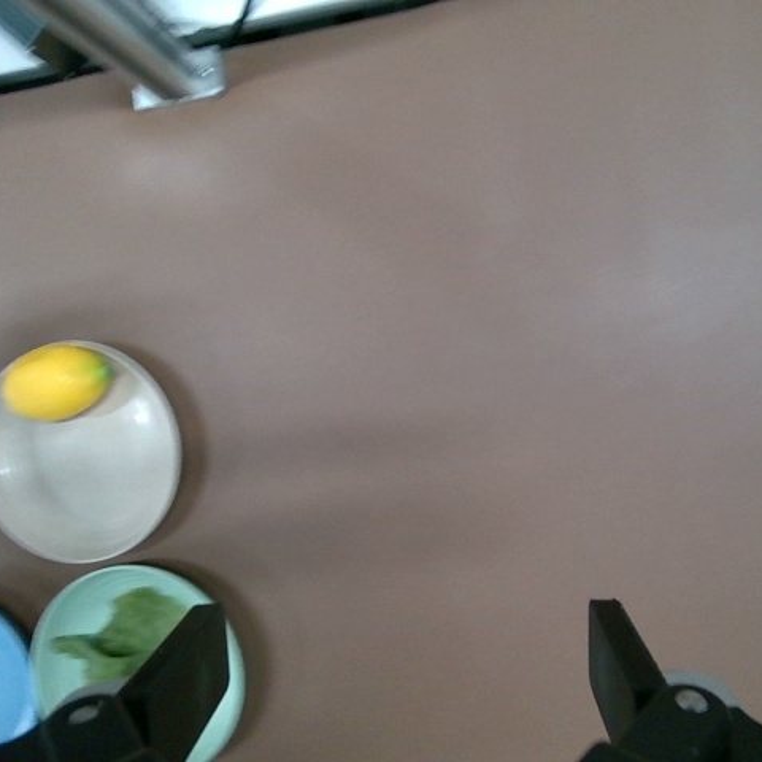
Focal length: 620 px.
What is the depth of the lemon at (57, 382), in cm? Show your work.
Physical size ≈ 6.5 cm
Edge pixels: (57, 345), (57, 419)
Apparent size = 419 − 345 = 74 px
Depth = focal length × physical size / apparent size = 620 × 6.5 / 74 = 54.5 cm
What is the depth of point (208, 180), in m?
0.551
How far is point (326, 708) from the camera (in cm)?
55.4
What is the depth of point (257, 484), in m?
0.556
